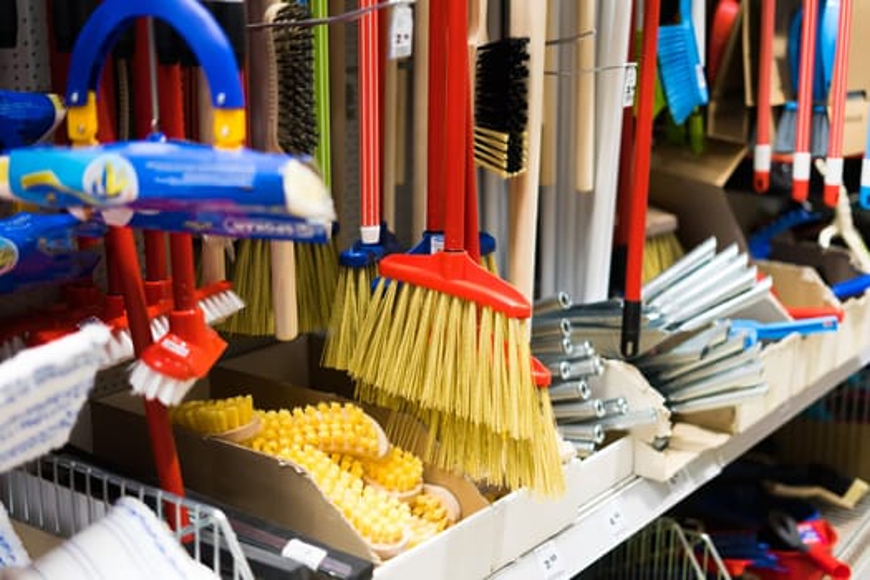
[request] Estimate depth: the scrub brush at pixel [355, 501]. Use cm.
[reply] 183.7 centimeters.
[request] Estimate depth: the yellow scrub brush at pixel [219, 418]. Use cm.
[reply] 189.7 centimeters.
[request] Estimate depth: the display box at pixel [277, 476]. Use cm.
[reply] 181.4 centimeters.
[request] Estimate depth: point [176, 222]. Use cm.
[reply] 146.5 centimeters.
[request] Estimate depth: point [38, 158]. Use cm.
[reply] 144.7 centimeters.
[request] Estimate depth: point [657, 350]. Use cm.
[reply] 238.3 centimeters.
